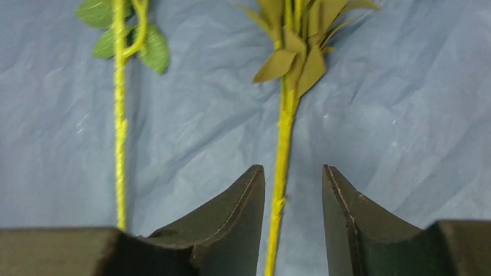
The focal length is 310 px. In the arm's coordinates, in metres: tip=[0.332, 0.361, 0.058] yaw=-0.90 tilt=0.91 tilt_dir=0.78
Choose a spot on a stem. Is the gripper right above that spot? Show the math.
Stem: pixel (119, 186)
Going straight down, the gripper lands at: (292, 166)
Gap right in the picture ≈ -0.107 m
Gap up in the picture ≈ -0.013 m
Picture right, in the arm's axes = (cos(yaw), sin(yaw)) = (cos(-0.90), sin(-0.90)) = (0.622, -0.783)
Picture up, in the arm's axes = (-sin(yaw), cos(yaw)) = (0.783, 0.622)
Move = gap right × picture right + gap up × picture up = -0.107 × (0.622, -0.783) + (-0.013) × (0.783, 0.622) = (-0.077, 0.076) m
New position = tip + move = (0.332, 0.361) + (-0.077, 0.076) = (0.255, 0.437) m
Length of the move = √((-0.077)² + 0.076²) = 0.108 m
Lined up (within 0.02 m)? 0.108 ≥ 0.02, so no
